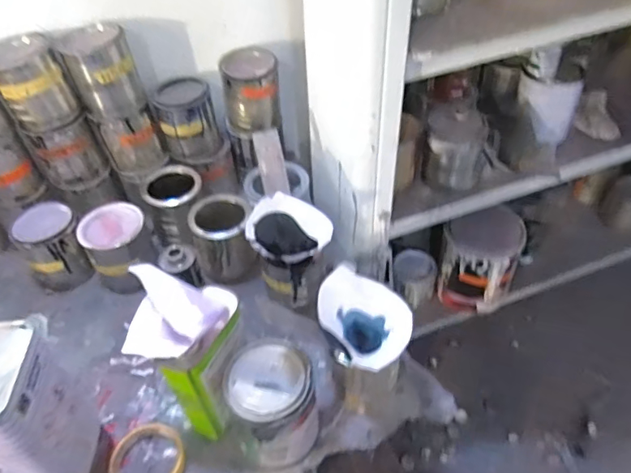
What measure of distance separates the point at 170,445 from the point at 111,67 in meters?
0.55

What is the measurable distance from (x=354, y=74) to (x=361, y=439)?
0.48m

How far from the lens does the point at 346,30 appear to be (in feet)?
2.04

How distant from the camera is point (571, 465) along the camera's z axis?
1349 mm

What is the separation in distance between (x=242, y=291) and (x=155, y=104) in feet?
1.15

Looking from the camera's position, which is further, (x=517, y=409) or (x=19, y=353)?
(x=517, y=409)

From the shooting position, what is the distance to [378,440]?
63.8 centimetres

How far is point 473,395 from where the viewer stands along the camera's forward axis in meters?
1.49

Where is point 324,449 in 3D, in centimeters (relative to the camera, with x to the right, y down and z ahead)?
(1.2, 27.7, 63.3)

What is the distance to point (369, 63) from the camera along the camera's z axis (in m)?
0.59

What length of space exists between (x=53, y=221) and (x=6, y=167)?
12.0 centimetres

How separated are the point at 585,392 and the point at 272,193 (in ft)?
4.07

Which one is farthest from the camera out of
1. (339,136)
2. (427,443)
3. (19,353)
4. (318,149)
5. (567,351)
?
(567,351)

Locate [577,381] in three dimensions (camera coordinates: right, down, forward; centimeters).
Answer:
(80.0, 44.4, 148.3)

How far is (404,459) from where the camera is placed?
1331 millimetres

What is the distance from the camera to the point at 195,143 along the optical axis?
0.88 m

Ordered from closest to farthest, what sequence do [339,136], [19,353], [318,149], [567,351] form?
[19,353] < [339,136] < [318,149] < [567,351]

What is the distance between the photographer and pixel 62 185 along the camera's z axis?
84.6 cm

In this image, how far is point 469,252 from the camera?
0.99 m

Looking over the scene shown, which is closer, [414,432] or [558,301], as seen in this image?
[414,432]

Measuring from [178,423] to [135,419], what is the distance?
0.06 metres

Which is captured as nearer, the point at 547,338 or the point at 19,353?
the point at 19,353

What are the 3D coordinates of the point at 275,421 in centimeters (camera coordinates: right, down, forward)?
(-4.3, 19.8, 51.8)
